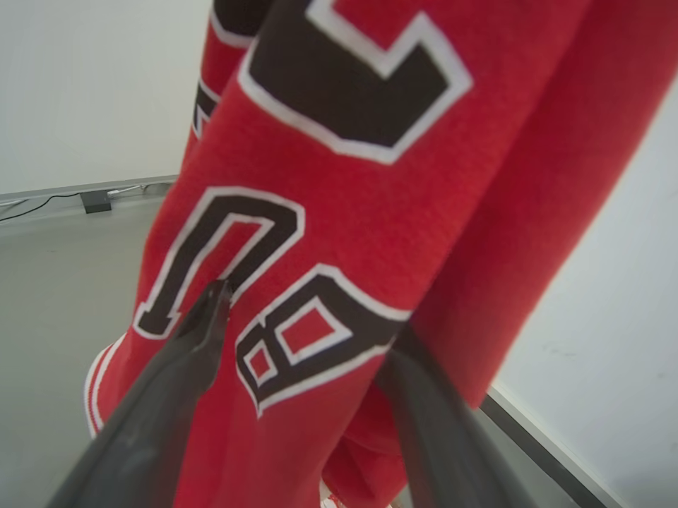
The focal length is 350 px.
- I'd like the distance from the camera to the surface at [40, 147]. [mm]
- approximately 601 mm
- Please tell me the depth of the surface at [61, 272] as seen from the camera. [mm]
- approximately 541 mm
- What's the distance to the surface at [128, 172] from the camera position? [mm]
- approximately 718 mm
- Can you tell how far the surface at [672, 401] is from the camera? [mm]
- approximately 484 mm
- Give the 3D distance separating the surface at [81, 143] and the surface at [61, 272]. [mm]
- approximately 272 mm
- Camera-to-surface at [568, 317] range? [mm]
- approximately 575 mm
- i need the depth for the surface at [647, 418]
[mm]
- approximately 509 mm
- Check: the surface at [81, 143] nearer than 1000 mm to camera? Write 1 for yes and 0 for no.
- 1
